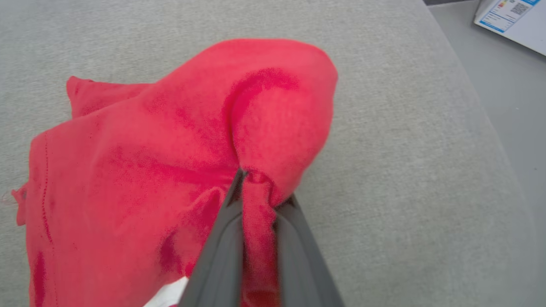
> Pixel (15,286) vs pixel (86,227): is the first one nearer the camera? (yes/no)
No.
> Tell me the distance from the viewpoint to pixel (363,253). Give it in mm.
169
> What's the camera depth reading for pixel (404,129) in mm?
197
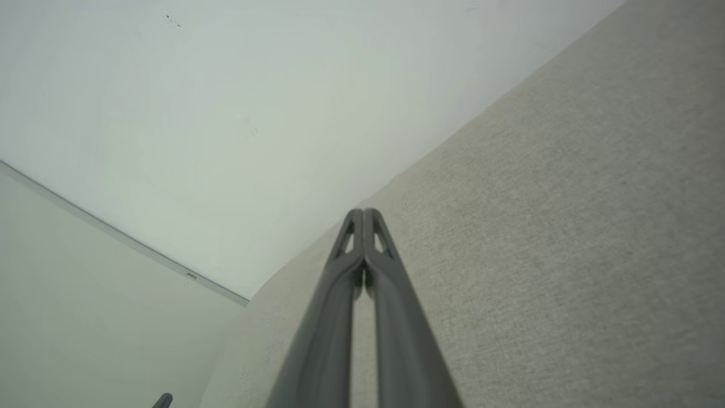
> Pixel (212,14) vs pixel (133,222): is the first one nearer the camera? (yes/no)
Yes.
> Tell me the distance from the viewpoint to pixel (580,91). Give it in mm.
270
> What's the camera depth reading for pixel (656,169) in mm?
174
